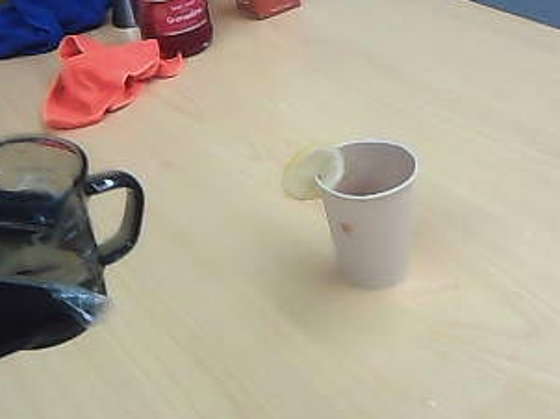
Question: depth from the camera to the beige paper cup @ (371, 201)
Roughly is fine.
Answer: 57 centimeters

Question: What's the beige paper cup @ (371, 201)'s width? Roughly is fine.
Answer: 6 centimeters

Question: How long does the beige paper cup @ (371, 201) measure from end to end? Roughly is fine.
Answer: 11 centimeters

